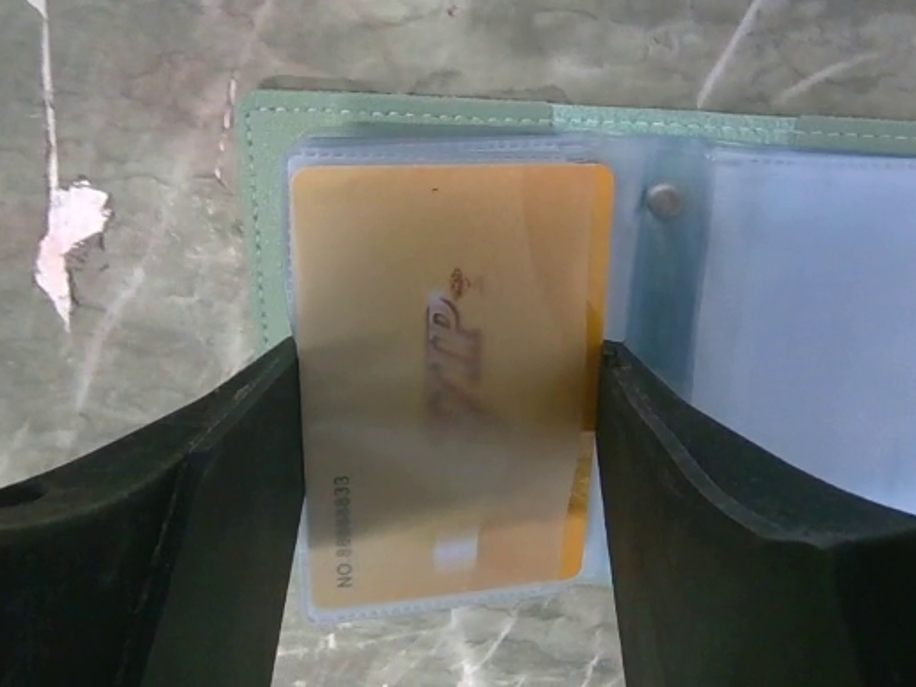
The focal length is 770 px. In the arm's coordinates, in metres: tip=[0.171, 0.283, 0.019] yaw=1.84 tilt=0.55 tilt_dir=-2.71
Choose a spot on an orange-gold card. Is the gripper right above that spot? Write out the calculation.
Orange-gold card: pixel (450, 257)
Where the gripper would land: (453, 354)
Offset right in the image ≈ 0.001 m
Offset up in the image ≈ 0.024 m
Image right, in the arm's axes = (cos(yaw), sin(yaw)) = (cos(1.84), sin(1.84)) = (-0.266, 0.964)
Image up, in the arm's axes = (-sin(yaw), cos(yaw)) = (-0.964, -0.266)
Move = offset right * image right + offset up * image up = 0.001 * (-0.266, 0.964) + 0.024 * (-0.964, -0.266) = (-0.023, -0.005) m
New position = tip + move = (0.171, 0.283) + (-0.023, -0.005) = (0.148, 0.278) m
Distance to move = sqrt((-0.023)^2 + (-0.005)^2) = 0.024 m
Lined up (within 0.02 m)? 0.024 >= 0.02, so no
